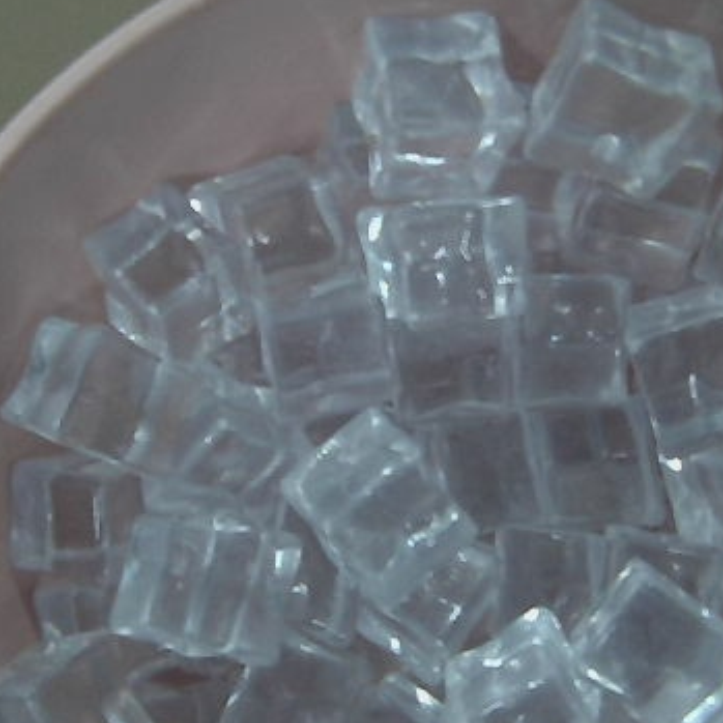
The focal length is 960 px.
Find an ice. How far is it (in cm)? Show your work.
Location: (438, 106)
Opposite edges: (433, 16), (442, 194)
Size in the image = √((442 − 433)² + (194 − 16)²) = 178 px
Actual size ≈ 2.9 cm
Depth = focal length × actual size ÷ size in the image = 960 × 2.9 ÷ 178 = 15.6 cm
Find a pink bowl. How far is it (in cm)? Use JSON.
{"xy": [226, 75], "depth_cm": 15.3}
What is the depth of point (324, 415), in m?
0.167
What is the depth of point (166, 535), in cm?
16.1
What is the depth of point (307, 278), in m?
0.168
